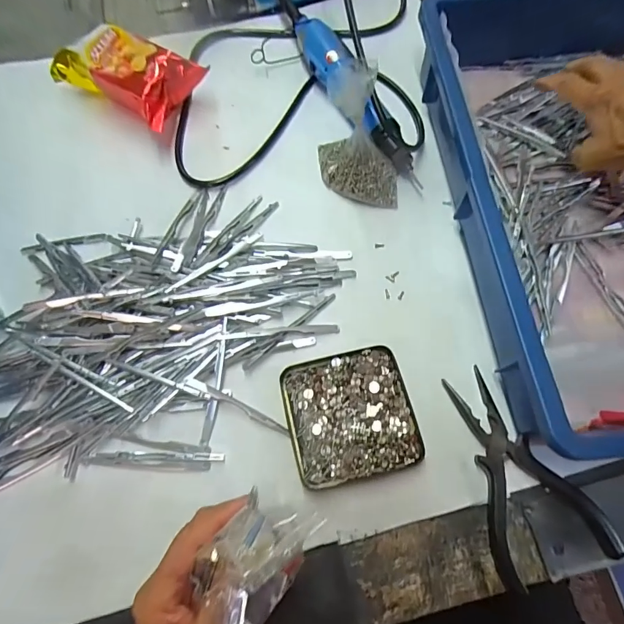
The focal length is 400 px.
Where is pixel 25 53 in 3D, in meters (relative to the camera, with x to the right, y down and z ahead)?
(-0.373, -0.337, 0.515)

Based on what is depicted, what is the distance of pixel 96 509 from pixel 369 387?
0.235 meters

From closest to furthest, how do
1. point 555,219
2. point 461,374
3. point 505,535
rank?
1. point 505,535
2. point 461,374
3. point 555,219

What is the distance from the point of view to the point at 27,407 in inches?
12.59

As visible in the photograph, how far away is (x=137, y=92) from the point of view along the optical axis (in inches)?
14.87

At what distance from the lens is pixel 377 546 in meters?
0.290

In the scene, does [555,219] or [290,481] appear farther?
[555,219]

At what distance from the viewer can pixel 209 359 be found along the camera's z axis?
32.4 centimetres

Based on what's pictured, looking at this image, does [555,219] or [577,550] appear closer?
[577,550]

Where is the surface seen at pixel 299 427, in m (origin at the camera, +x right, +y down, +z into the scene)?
(-0.010, 0.092, 0.314)

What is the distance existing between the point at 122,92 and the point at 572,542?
54.8cm

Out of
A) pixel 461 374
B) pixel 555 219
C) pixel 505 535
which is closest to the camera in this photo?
pixel 505 535

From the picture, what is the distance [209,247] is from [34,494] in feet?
0.793

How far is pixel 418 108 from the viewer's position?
1.422ft

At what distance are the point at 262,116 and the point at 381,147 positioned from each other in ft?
0.472

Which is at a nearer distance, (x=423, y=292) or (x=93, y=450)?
(x=93, y=450)

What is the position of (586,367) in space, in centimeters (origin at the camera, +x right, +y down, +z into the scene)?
(22.8, 4.6, 32.8)

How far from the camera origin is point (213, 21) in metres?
0.479

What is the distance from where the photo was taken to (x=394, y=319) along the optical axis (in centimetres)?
35.0

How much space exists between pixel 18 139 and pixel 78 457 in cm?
41.5

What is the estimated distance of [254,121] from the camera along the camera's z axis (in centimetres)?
43.0

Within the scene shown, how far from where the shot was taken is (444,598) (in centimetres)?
27.8

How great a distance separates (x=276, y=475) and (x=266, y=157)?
1.013ft
